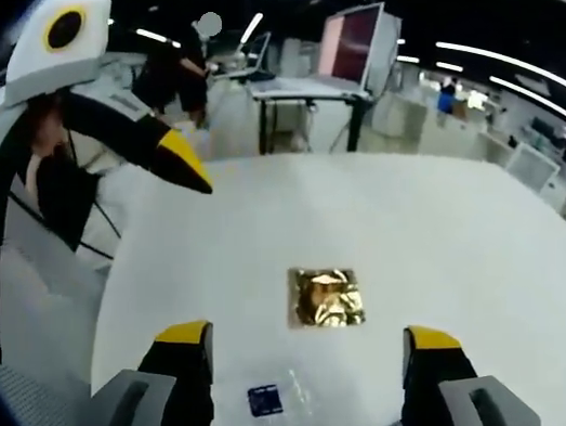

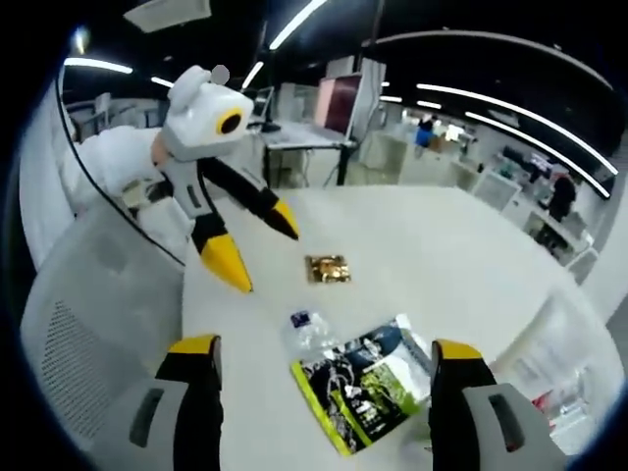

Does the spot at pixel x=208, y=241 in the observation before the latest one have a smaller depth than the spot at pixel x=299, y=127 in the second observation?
Yes

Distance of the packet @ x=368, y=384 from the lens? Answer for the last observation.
18.0 cm

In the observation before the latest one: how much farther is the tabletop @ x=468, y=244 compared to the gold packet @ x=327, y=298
5.6 cm

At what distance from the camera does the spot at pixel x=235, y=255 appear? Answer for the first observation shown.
23.2 cm

